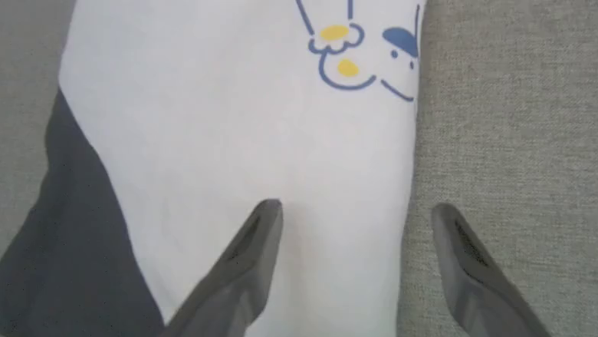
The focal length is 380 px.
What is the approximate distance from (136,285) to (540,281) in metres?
0.151

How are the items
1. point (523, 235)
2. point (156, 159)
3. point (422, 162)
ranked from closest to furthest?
1. point (523, 235)
2. point (422, 162)
3. point (156, 159)

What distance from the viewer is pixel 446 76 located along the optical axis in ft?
0.472

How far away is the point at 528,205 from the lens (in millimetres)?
121

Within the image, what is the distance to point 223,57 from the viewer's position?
0.153m

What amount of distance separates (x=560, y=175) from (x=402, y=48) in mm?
69

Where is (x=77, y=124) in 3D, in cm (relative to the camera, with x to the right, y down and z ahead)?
(-10.0, -2.0, 18.1)

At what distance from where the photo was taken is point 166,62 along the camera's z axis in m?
0.167

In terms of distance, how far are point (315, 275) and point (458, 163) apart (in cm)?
6.6

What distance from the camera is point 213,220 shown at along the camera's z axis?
14.1cm

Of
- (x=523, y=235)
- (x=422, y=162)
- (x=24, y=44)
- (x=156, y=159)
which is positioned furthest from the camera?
(x=24, y=44)

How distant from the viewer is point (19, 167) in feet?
0.830

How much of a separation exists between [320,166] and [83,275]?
120 millimetres

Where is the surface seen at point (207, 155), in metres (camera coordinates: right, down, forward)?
(-0.034, -0.005, 0.147)

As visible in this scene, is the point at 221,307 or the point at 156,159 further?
the point at 156,159

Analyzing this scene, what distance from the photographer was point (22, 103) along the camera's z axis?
26.9cm

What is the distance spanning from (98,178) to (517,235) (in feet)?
0.563

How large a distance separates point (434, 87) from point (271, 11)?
69mm

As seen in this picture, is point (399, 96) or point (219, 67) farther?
point (219, 67)

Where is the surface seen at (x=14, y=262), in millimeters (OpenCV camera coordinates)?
(-134, 45, 189)

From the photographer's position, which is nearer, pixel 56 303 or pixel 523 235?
pixel 523 235

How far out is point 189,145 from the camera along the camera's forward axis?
0.153m

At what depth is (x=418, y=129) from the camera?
14.4cm
